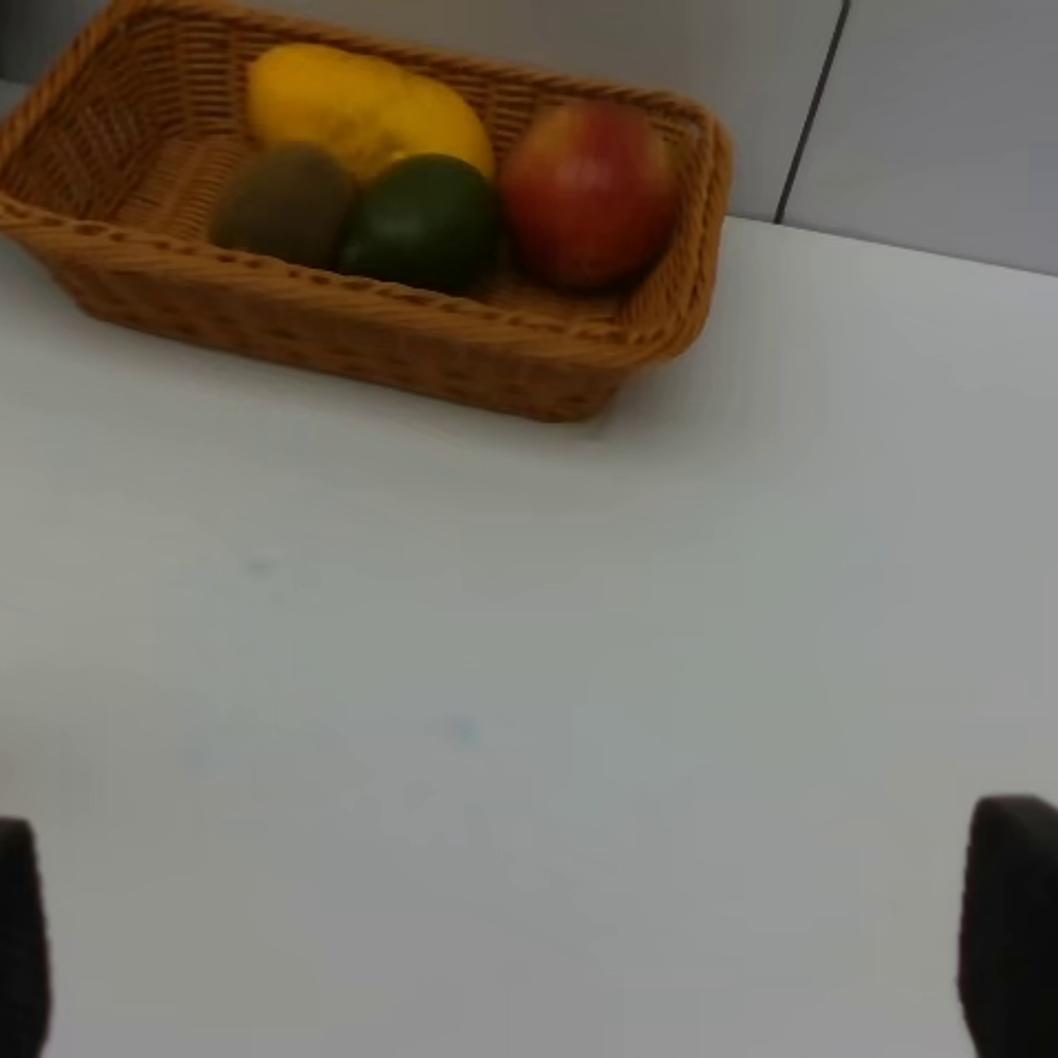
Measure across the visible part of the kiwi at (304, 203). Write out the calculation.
Real size ≈ 5.1 cm
Endpoints: (227, 187), (347, 213)
Size in pixels = √((347 - 227)² + (213 - 187)²) = 123 px
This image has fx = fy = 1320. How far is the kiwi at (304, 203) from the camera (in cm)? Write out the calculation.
Depth = focal length · real size / size in pixels = 1320 · 5.1 / 123 = 54.7 cm
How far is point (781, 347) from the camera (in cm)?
61.6
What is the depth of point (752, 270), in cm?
65.7
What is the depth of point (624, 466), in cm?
55.1
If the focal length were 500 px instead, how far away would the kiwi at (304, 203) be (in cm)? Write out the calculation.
Depth = focal length · real size / size in pixels = 500 · 5.1 / 123 = 20.7 cm
